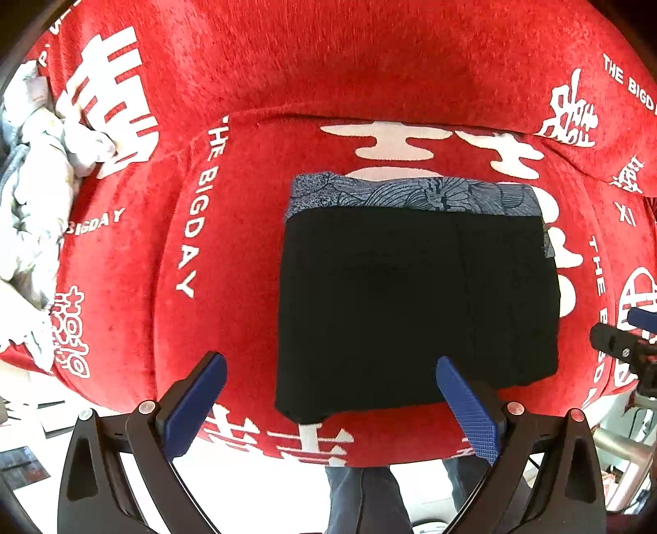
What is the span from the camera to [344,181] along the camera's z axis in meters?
0.198

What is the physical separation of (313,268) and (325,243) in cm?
2.2

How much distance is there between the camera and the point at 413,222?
0.193 metres

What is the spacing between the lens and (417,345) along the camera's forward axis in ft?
0.598

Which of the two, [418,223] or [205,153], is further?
[205,153]

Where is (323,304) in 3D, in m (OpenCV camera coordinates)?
(-0.005, 0.022, 0.192)

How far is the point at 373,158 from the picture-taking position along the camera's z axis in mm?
287

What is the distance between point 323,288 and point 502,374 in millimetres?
173

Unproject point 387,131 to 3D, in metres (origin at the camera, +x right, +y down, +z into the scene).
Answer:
(0.077, -0.196, 0.296)

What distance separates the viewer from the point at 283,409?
0.198 meters

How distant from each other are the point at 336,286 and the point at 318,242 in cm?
3.8

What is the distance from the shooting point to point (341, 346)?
0.188 m

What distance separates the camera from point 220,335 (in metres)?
0.256

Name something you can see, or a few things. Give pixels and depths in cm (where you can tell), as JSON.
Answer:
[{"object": "red backrest", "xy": [328, 54]}, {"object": "black pants", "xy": [414, 304], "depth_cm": 18.6}, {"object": "red cushion", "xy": [230, 230], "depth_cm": 28.3}]

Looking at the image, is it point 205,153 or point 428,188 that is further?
point 205,153

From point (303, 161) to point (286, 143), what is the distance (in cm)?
4.3

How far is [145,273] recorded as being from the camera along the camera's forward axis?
284 mm

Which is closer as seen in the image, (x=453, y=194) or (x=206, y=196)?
(x=453, y=194)
